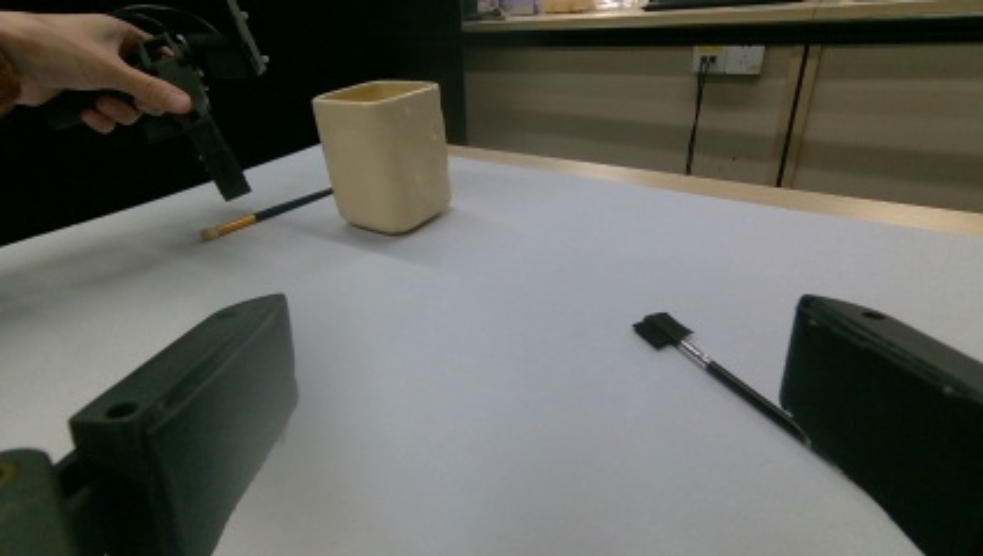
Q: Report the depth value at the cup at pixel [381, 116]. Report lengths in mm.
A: 369 mm.
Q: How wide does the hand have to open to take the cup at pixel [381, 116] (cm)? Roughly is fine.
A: 10 cm.
